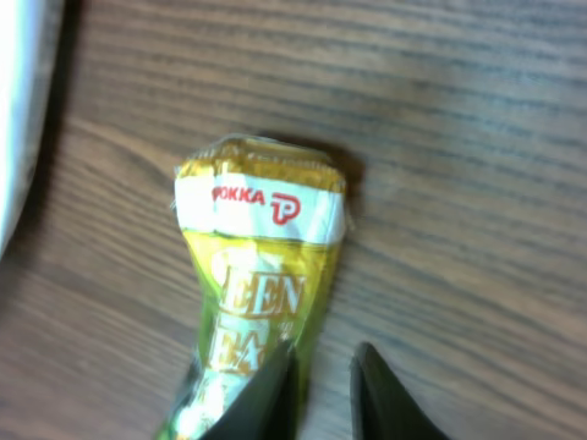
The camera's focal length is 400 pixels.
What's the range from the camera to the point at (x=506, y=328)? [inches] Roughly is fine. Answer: 6 in or so.
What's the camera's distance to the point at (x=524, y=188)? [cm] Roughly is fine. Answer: Estimated at 13 cm.
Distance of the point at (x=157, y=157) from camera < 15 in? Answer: yep
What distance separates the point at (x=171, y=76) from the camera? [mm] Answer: Maybe 163 mm.
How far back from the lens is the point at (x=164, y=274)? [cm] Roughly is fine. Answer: Approximately 18 cm.
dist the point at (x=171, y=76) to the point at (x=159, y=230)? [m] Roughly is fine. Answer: The distance is about 0.07 m.
